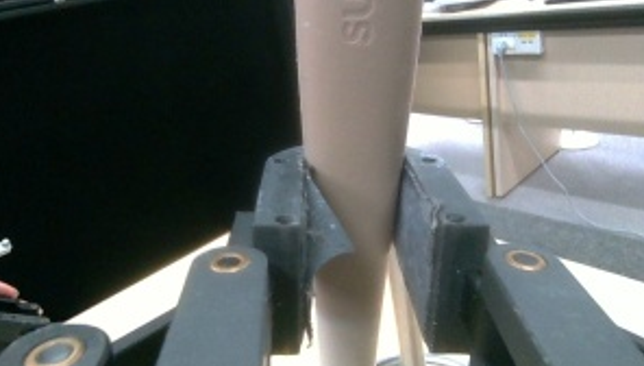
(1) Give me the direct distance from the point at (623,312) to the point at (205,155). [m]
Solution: 1.354 metres
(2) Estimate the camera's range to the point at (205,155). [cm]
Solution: 161.1 centimetres
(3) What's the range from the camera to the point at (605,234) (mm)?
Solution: 1647 millimetres
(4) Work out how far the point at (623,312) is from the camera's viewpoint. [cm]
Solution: 46.8 centimetres
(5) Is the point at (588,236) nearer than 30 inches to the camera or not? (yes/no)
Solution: no
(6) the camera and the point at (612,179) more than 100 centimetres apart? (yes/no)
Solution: yes
